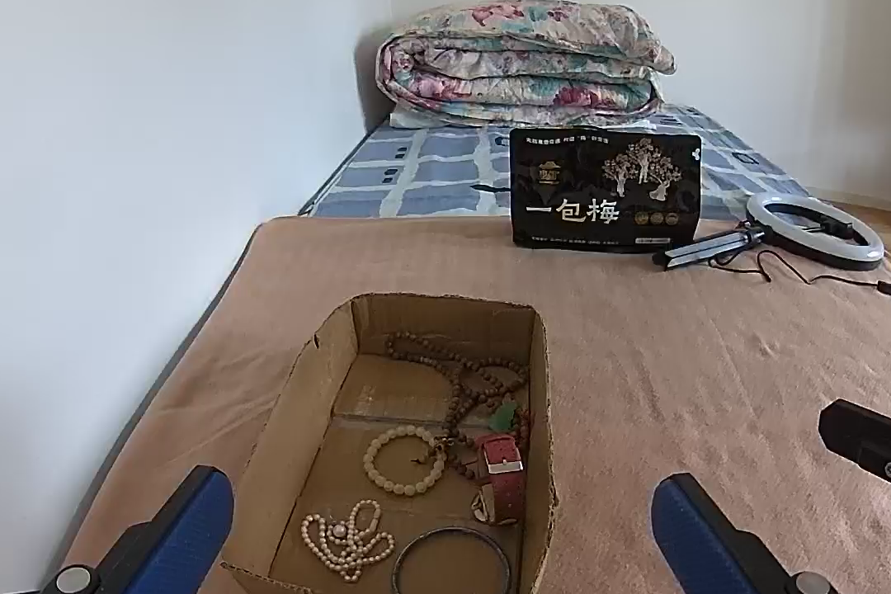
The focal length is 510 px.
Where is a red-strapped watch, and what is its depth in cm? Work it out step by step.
Position in the image: (502, 495)
Opposite edges: (497, 433), (504, 524)
Size in the image = sqrt((504 - 497)**2 + (524 - 433)**2) = 91 px
Physical size ~ 5.5 cm
Depth = focal length * physical size / size in the image = 510 * 5.5 / 91 = 30.8 cm
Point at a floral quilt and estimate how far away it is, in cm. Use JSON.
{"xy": [511, 59], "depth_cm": 111.4}
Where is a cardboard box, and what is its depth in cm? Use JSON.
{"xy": [346, 391], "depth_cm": 42.0}
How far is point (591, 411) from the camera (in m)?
0.40
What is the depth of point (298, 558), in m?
0.30
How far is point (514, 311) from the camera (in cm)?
41.1
